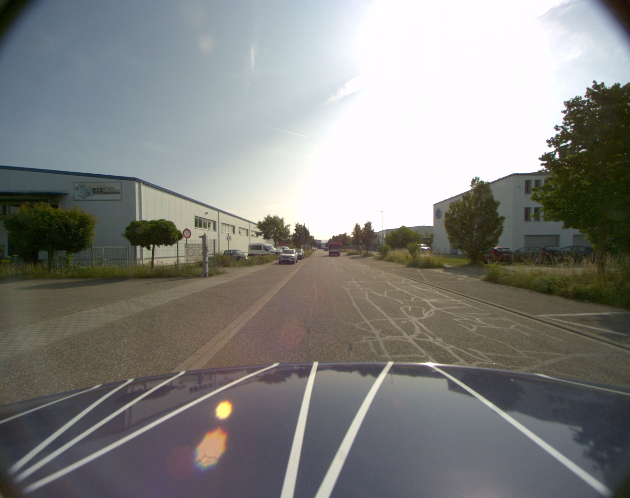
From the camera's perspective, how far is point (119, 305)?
6382 millimetres

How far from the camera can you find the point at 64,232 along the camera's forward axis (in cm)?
1158

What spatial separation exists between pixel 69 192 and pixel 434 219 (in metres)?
49.4

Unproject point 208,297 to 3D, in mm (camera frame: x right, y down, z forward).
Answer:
(-3677, 1565, 7571)

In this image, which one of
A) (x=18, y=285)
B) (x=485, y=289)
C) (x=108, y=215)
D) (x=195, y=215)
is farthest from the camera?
(x=195, y=215)

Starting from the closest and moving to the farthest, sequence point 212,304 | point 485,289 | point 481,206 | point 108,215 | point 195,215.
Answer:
point 212,304 < point 485,289 < point 481,206 < point 108,215 < point 195,215

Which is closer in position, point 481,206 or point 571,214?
point 571,214

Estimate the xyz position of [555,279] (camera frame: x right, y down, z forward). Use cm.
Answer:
(807, 94, 746)

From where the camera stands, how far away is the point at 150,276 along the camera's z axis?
11.8 meters

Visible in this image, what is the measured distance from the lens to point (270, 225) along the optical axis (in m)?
40.0

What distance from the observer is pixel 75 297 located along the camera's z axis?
7.76m

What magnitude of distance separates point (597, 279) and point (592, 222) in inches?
71.3

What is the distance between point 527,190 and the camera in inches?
1147

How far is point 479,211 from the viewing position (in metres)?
16.2

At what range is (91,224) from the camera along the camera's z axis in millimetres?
12491

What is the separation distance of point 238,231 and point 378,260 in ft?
92.0

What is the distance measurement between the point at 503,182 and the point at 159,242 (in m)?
34.5

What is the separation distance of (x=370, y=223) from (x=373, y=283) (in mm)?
28992

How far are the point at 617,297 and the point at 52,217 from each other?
22607 mm

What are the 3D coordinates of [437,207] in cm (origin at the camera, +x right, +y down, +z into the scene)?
(2247, -821, 4099)

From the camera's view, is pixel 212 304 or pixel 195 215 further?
pixel 195 215

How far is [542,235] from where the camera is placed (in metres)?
24.8

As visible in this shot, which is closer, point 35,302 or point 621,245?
point 35,302
